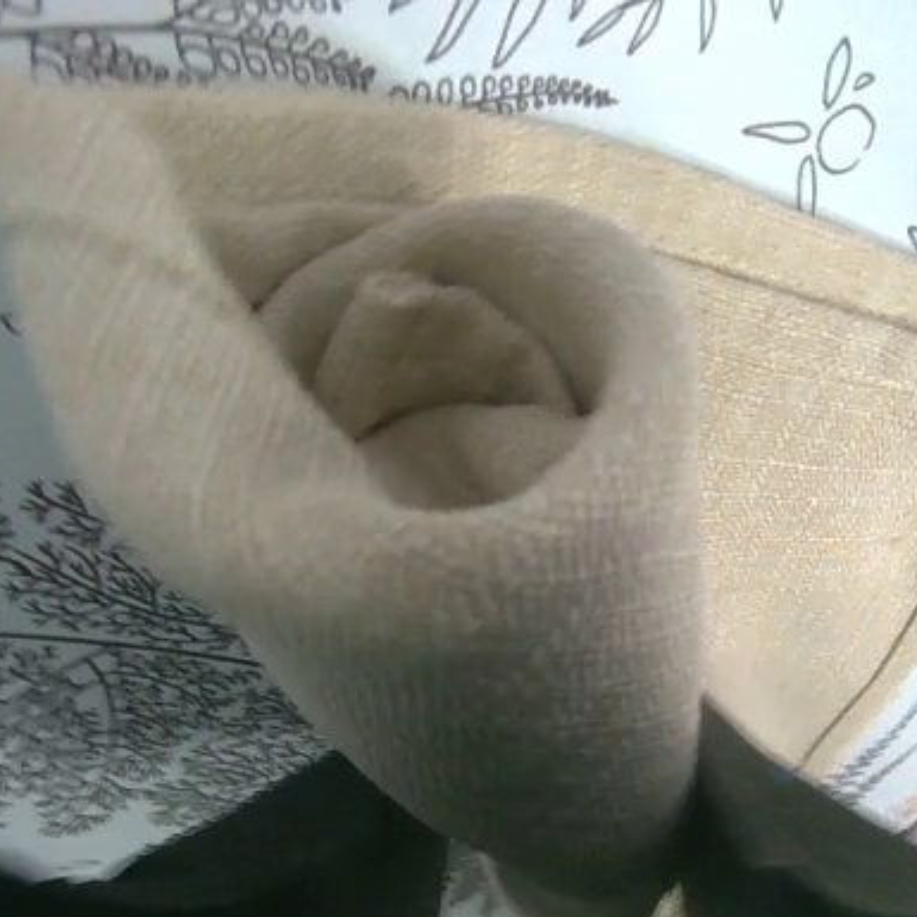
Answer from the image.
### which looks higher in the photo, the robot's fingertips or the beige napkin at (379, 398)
The beige napkin at (379, 398) is higher in the photo.

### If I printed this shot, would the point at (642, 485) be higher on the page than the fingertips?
Yes.

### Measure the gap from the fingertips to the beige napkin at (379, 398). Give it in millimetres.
That's about 68mm.

